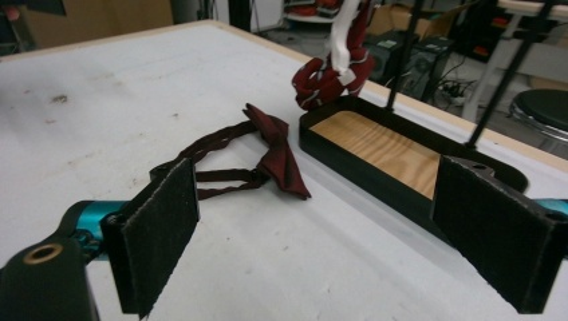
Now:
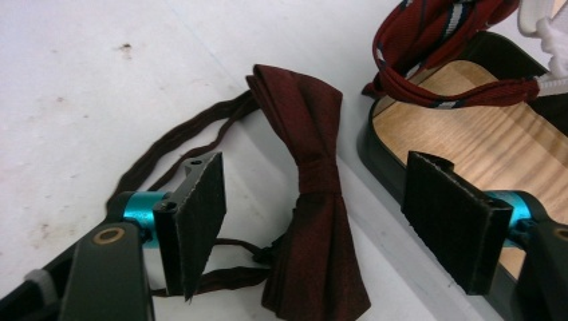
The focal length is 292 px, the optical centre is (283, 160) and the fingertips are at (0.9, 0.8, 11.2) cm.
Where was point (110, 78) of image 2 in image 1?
[167, 126]
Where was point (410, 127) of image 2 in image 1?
[323, 132]
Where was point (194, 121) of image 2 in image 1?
[215, 133]
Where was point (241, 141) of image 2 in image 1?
[239, 145]
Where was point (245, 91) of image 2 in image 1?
[241, 122]
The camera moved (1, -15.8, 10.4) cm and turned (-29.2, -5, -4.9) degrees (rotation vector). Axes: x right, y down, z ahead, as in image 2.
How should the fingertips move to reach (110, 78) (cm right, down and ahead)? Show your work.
Same point in image 1: (167, 126)
Lens distortion: small
With the camera's turn undone = (167, 126) rotated by (29.2, 5, 4.9) degrees = (184, -58)
Shift in y = -58 - 78 = -136 px
Pixels from centre = -58 - 160 = -218 px
Depth = (focal length × move down - pixels from centre × move ahead) / shift = (292 × (-15.8) - (-218) × 10.4) / (-136) = (-4613.6 - (-2267.2)) / (-136) = -2346.4 / (-136) = 17.3 cm
Right of the camera = (x - centre x) × depth / focal length = (110 - 283) × 17.3 / 292 = -10.2 cm
Down from the camera = (y - centre y) × depth / focal length = (78 - 160) × 17.3 / 292 = -4.9 cm
From the fingertips = (right, down, depth) - fingertips = (-10.2, -4.9, 17.3) - (0.9, 0.8, 11.2) = (-11.1, -5.7, 6.1) cm
Is that point where the fingertips would close? no
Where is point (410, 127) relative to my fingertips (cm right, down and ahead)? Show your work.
Same point in image 1: (323, 132)
Lens distortion: small
With the camera's turn undone = (323, 132) rotated by (29.2, 5, 4.9) degrees = (371, -38)
Shift in y = -38 - 127 = -165 px
Pixels from centre = -38 - 160 = -198 px
Depth = (focal length × move down - pixels from centre × move ahead) / shift = (292 × (-15.8) - (-198) × 10.4) / (-165) = (-4613.6 - (-2059.2)) / (-165) = -2554.4 / (-165) = 15.5 cm
Right of the camera = (x - centre x) × depth / focal length = (410 - 283) × 15.5 / 292 = 6.7 cm
Down from the camera = (y - centre y) × depth / focal length = (127 - 160) × 15.5 / 292 = -1.8 cm
From the fingertips = (right, down, depth) - fingertips = (6.7, -1.8, 15.5) - (0.9, 0.8, 11.2) = (5.8, -2.6, 4.3) cm
Is that point where the fingertips would close? no
